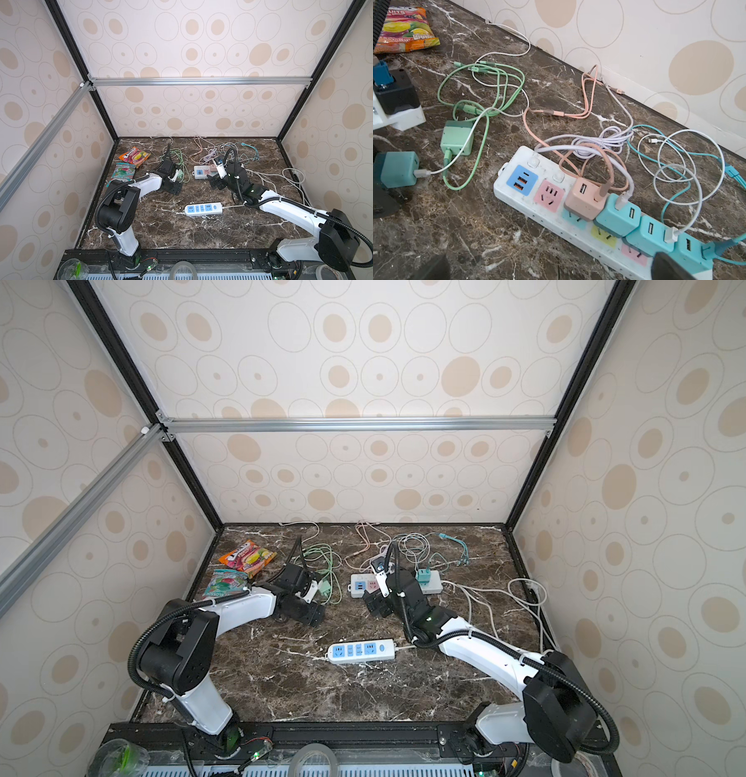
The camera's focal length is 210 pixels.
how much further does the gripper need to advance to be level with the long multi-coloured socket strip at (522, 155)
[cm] 20.5
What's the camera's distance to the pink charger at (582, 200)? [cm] 23.5
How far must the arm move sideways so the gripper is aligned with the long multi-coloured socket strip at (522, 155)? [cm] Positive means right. -3.9
